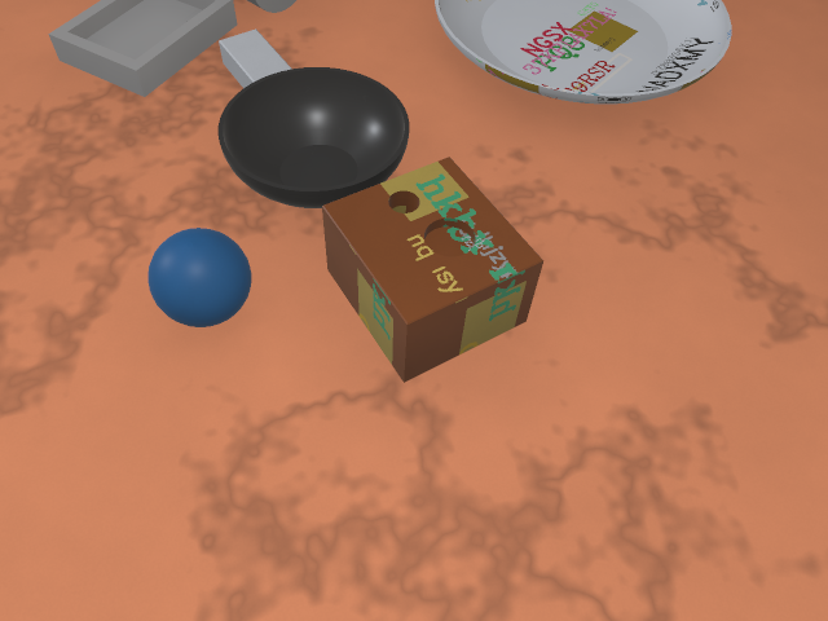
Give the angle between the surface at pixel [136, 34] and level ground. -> 0 deg
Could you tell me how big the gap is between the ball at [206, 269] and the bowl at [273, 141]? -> 29 mm
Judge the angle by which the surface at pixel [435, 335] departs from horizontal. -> 90 deg
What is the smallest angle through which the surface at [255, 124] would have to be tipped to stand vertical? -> 39 deg
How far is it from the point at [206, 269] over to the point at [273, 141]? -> 111 mm
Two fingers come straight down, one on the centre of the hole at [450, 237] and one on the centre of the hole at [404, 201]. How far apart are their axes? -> 26 mm
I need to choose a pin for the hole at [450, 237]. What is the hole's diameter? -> 20 mm
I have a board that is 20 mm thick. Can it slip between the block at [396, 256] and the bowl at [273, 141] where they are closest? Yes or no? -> no
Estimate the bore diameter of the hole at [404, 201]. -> 13 mm
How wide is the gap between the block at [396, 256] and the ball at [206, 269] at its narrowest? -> 33 mm
